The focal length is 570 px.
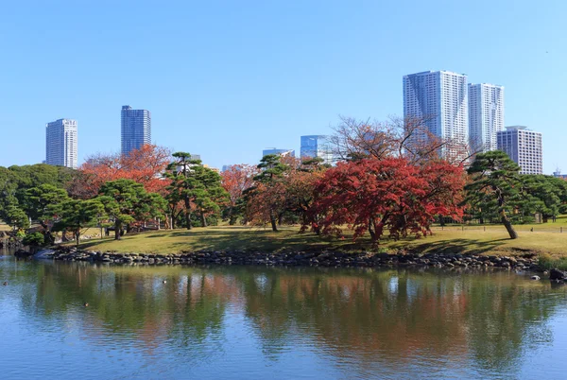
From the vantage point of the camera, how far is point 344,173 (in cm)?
3484

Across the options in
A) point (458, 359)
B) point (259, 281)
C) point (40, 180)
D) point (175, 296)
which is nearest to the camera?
point (458, 359)

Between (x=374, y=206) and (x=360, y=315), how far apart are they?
15.2 m

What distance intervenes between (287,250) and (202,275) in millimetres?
8640

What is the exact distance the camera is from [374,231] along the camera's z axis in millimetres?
38531

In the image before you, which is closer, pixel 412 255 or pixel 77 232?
pixel 412 255

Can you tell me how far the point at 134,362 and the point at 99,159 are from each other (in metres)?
55.6

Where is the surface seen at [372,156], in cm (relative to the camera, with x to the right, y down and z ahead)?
(653, -245, 4159)

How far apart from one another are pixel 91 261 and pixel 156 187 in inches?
623

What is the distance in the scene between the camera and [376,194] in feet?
109

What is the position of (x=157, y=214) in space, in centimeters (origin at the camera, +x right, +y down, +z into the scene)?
(-959, 183, 4328)

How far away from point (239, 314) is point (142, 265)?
718 inches

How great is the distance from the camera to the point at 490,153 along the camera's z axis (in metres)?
34.5

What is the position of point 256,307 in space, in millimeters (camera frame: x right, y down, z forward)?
(-985, 4303, 20812)

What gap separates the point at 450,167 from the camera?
34969mm

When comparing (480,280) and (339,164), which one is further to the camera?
(339,164)

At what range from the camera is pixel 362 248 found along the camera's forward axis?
3666 cm

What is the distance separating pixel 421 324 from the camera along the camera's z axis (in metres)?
17.6

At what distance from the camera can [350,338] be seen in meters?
15.7

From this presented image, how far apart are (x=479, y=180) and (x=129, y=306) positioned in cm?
2527

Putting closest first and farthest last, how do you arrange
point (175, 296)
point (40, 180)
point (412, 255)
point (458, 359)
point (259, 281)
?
1. point (458, 359)
2. point (175, 296)
3. point (259, 281)
4. point (412, 255)
5. point (40, 180)

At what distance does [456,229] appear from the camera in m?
42.0

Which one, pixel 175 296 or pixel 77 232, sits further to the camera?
pixel 77 232
